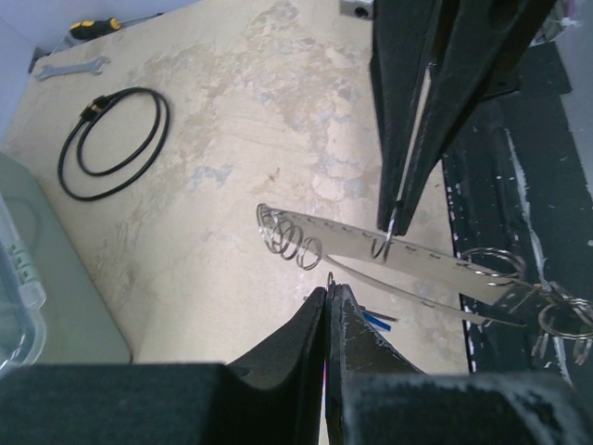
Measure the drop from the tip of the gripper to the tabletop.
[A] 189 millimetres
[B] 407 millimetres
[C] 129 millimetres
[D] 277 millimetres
[A] 189 millimetres
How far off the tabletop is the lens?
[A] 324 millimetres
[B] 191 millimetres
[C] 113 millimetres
[A] 324 millimetres
